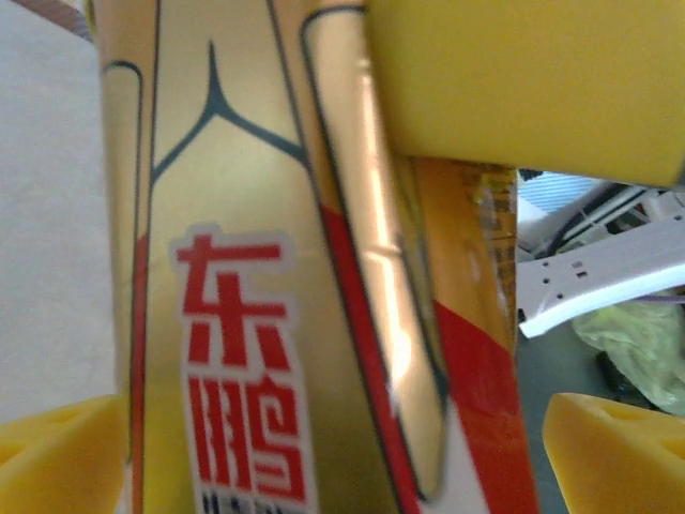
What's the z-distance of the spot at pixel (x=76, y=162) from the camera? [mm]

~432 mm

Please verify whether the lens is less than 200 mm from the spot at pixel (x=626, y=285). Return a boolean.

false

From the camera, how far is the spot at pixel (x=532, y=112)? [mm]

~44 mm

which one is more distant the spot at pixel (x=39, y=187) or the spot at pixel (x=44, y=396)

the spot at pixel (x=39, y=187)

